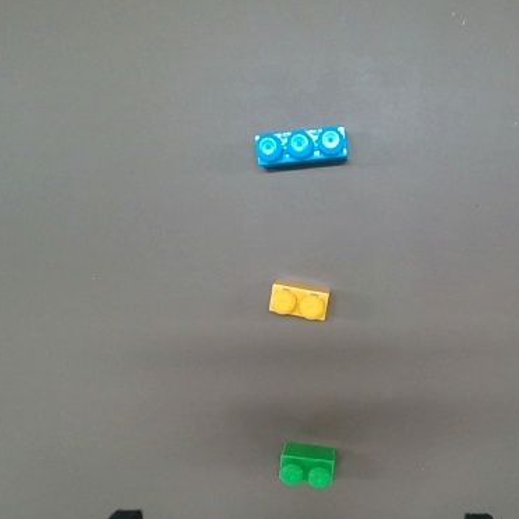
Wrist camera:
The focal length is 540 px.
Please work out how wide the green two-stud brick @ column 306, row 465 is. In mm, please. The green two-stud brick @ column 306, row 465: about 65 mm.
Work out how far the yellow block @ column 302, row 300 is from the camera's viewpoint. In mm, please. I'd estimate 593 mm.
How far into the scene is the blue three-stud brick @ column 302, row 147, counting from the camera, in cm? Maybe 55.3 cm.
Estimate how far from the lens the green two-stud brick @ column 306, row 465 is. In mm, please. Depth: 627 mm.
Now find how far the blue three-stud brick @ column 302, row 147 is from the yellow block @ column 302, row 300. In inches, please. Around 6.3 in.
